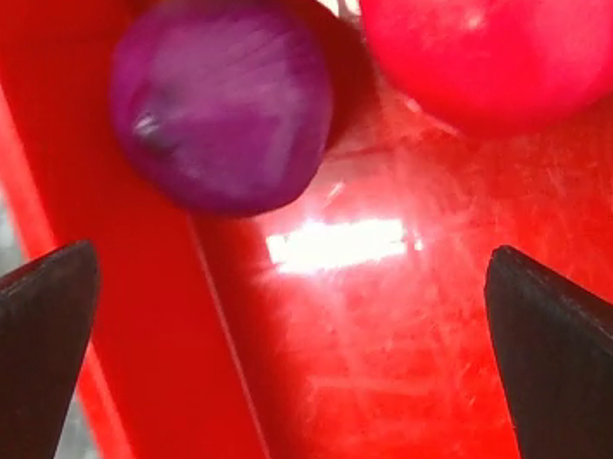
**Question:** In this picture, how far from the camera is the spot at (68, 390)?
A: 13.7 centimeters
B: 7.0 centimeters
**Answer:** A

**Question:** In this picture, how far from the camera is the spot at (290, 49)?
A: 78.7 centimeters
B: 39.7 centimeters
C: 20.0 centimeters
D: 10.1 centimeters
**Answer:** C

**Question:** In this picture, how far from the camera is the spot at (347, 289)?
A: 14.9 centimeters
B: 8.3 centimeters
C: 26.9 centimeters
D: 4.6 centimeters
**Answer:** C

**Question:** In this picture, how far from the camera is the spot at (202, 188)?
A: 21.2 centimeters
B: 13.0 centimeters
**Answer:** A

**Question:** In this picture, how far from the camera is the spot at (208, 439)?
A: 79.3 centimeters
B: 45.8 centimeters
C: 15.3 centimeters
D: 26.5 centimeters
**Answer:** D

